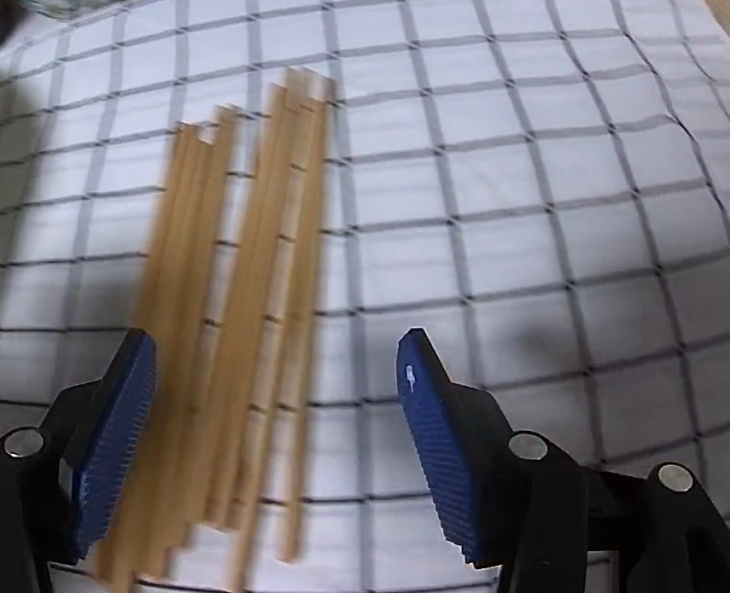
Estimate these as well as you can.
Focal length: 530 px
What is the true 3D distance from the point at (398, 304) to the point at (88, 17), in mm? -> 300 mm
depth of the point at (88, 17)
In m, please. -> 0.300 m
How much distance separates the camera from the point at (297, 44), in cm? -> 28.6 cm
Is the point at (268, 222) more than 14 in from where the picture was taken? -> no
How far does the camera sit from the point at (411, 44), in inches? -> 11.0 in
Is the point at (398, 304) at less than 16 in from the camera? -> yes
